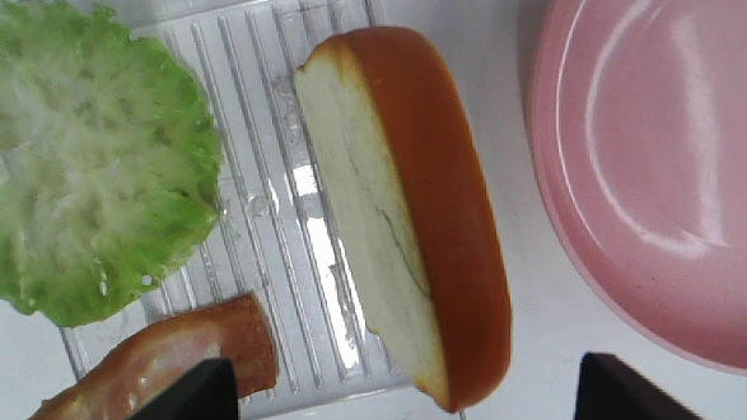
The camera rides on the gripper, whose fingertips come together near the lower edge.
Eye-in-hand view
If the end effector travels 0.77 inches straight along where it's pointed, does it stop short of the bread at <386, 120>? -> Yes.
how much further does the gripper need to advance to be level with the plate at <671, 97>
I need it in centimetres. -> 15.5 centimetres.
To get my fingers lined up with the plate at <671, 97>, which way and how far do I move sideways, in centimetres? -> Right: 10.9 centimetres.
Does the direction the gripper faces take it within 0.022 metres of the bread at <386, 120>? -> No.
